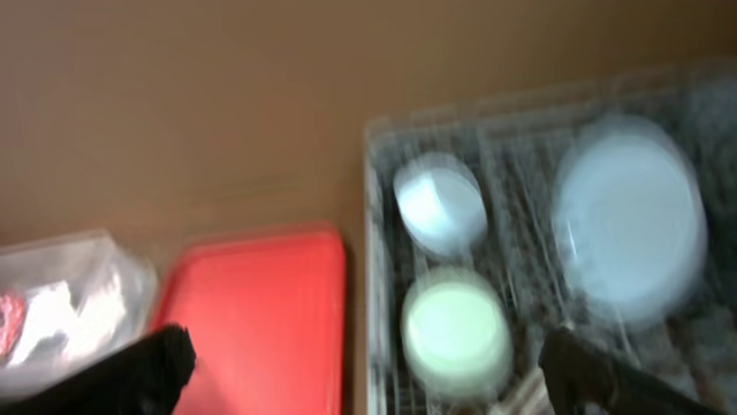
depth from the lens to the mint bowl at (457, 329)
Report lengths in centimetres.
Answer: roughly 37.3 cm
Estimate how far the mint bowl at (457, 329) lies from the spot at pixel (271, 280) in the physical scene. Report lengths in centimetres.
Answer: roughly 30.6 cm
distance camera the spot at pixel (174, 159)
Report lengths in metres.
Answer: roughly 0.606 m
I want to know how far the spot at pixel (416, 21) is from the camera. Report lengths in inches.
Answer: roughly 16.8 in
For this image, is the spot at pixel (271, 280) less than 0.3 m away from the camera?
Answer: nope
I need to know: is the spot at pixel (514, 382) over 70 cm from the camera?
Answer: nope
